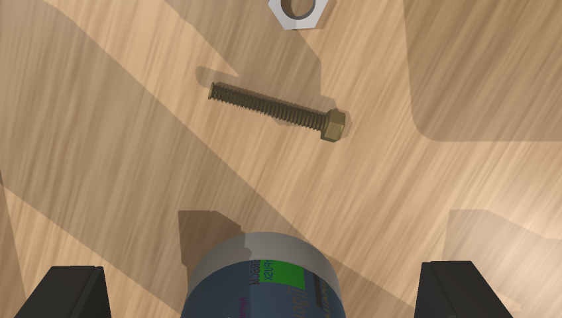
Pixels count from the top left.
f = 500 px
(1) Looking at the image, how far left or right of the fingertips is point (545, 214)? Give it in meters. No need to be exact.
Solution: Right: 0.09 m.
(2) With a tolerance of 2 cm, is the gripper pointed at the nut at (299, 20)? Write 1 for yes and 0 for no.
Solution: 0
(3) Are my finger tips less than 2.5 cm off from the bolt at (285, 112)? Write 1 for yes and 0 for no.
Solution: 0
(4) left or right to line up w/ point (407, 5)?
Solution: Right.
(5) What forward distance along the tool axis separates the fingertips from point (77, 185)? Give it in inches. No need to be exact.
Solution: ~2 in.
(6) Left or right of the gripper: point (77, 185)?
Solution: Left.
